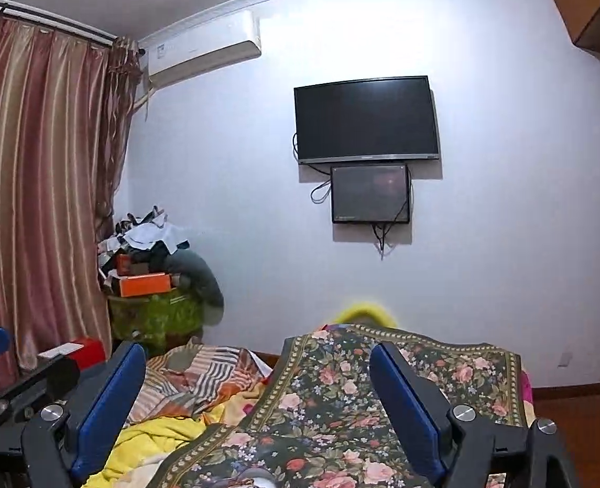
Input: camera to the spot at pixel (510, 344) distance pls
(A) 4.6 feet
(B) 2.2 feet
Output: A
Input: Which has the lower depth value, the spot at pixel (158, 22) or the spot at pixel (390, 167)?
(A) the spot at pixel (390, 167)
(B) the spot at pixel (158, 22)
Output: A
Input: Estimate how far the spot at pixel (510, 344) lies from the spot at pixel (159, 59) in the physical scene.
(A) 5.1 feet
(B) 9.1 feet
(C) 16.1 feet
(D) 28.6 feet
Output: B
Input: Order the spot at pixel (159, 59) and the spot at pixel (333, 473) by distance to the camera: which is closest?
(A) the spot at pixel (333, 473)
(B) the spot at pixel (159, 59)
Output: A
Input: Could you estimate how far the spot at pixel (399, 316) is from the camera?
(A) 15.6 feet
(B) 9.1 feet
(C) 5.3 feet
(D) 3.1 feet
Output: C
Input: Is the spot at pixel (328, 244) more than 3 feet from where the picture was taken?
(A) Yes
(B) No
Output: A
